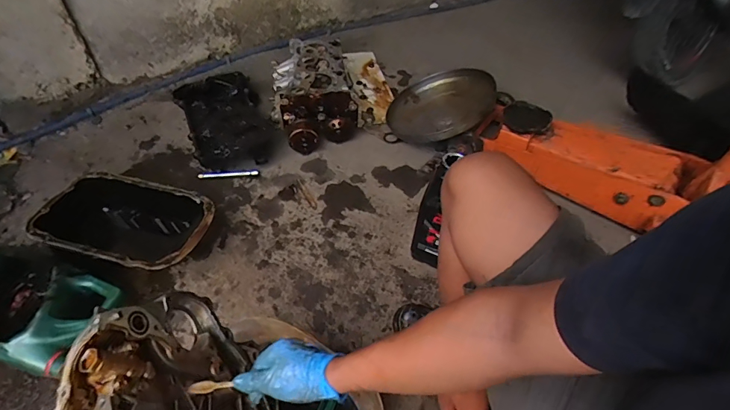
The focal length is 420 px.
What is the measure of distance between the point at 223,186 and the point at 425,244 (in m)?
0.55

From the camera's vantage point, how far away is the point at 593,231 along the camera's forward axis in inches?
39.51

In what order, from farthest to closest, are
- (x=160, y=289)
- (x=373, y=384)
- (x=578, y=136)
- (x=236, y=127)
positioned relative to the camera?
1. (x=236, y=127)
2. (x=578, y=136)
3. (x=160, y=289)
4. (x=373, y=384)

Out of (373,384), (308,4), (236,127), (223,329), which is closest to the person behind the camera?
(373,384)

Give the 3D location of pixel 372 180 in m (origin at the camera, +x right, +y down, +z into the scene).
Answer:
(0.021, -0.064, 1.090)

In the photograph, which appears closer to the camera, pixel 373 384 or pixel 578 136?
pixel 373 384

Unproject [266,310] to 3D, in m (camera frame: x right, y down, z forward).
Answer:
(-0.206, 0.221, 0.868)

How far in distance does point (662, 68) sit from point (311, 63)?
3.291 ft

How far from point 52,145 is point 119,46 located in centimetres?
33.6

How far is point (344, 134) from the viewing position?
117.0 centimetres

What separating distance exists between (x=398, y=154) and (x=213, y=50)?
72.0cm

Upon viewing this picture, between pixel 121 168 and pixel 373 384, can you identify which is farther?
pixel 121 168

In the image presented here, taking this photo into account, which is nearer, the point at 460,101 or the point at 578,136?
the point at 578,136

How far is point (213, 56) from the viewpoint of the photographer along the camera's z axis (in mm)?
1382

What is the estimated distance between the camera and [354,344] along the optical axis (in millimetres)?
821

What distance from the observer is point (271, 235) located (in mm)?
980

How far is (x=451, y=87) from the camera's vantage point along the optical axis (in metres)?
1.25

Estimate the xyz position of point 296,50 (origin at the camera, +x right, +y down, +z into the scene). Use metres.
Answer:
(-0.202, -0.459, 1.233)

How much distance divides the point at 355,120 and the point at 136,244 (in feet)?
2.10

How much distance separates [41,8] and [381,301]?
111.2 centimetres

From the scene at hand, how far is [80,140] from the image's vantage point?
1.15 m

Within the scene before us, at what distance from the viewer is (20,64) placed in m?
1.09

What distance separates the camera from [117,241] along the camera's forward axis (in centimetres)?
99.5
